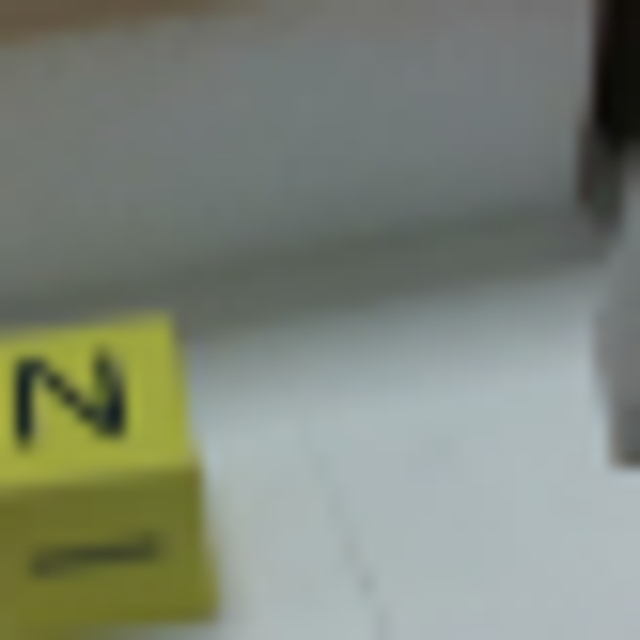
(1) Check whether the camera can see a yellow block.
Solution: yes
